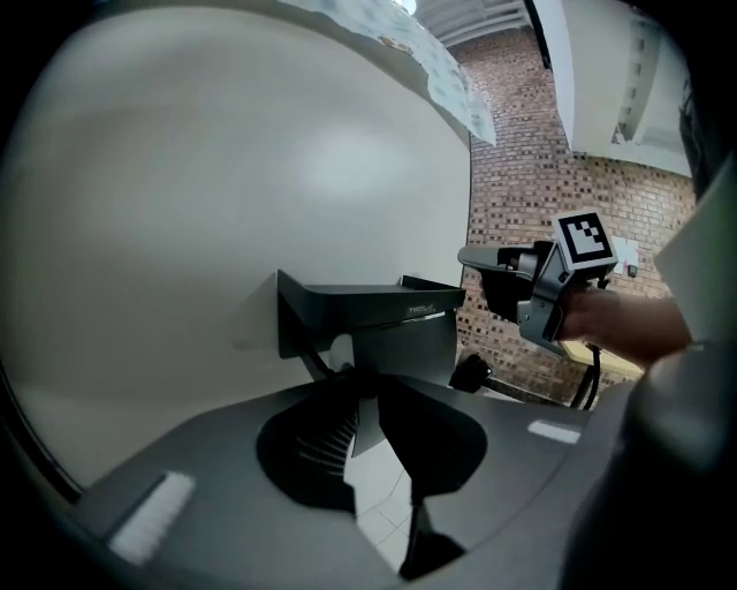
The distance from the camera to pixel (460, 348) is 178.5 centimeters.
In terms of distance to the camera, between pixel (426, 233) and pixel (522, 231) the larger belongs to pixel (522, 231).
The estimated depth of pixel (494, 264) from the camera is 17.3 centimeters.
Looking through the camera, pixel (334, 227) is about 18.6 centimeters away.
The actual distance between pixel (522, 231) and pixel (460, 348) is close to 141.7 centimeters.
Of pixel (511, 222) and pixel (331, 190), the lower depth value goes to pixel (331, 190).
